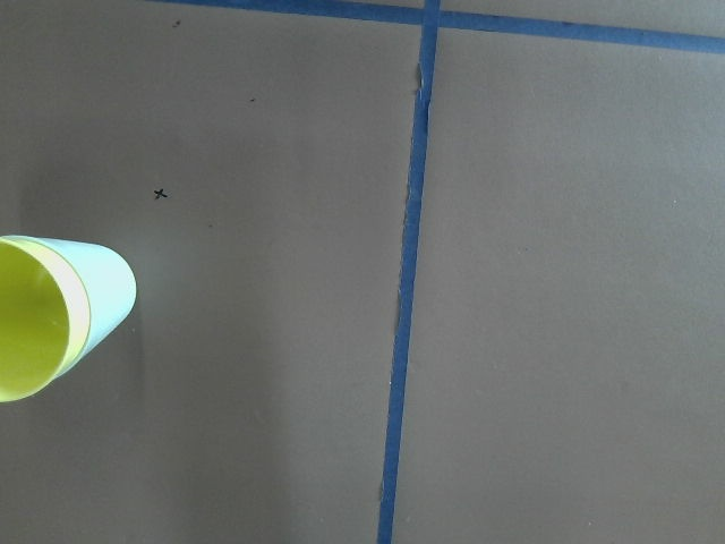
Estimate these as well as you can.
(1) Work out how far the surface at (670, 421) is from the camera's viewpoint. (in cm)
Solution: about 37.2 cm
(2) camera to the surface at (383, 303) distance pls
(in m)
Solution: about 0.353 m
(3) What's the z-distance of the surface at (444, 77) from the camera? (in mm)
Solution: about 338 mm
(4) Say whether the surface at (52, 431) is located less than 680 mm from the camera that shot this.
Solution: yes
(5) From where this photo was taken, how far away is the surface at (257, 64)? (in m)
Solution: about 0.332 m
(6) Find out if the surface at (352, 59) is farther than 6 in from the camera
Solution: yes
